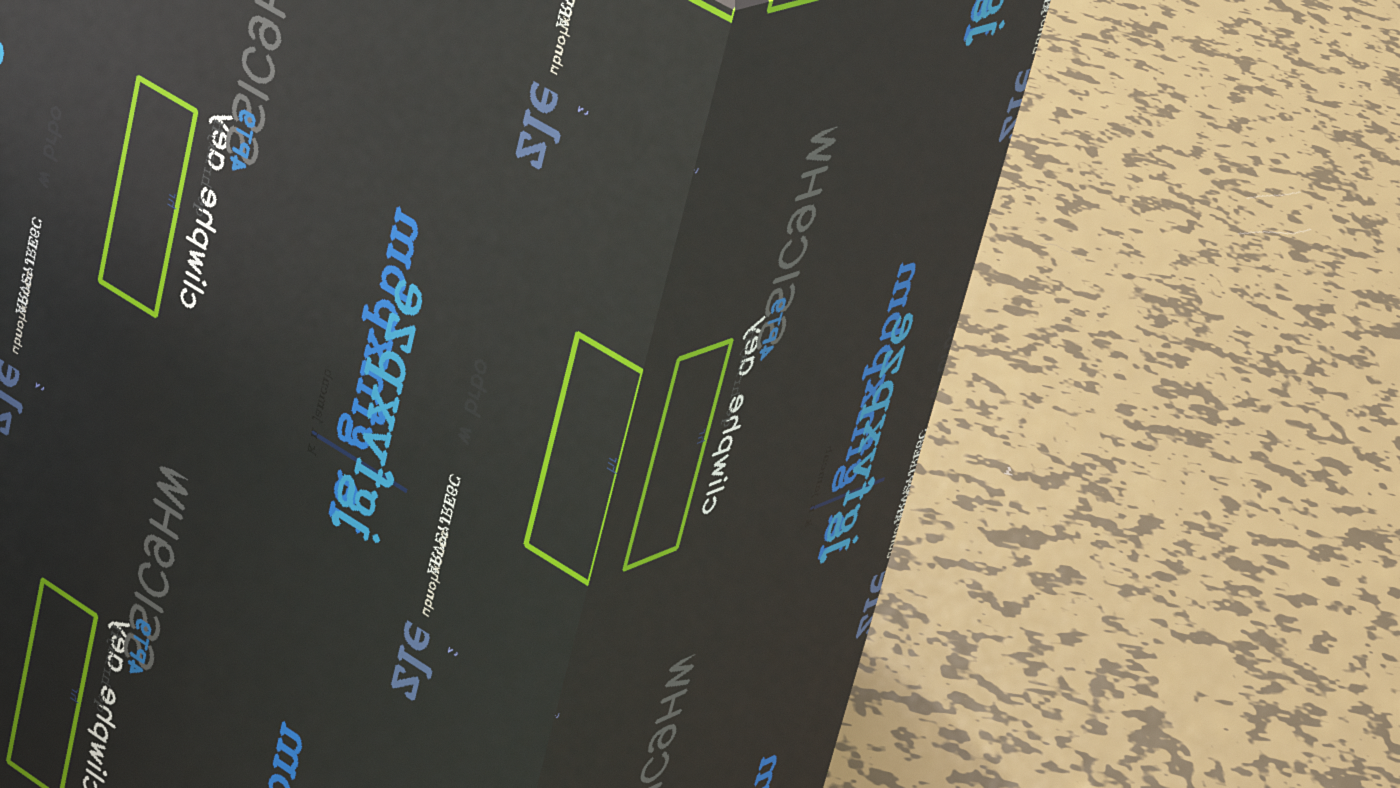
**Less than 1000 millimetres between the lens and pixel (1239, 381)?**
yes

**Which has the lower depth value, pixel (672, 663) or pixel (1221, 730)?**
pixel (672, 663)

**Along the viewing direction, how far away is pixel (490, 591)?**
~476 millimetres

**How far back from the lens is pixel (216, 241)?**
~490 millimetres

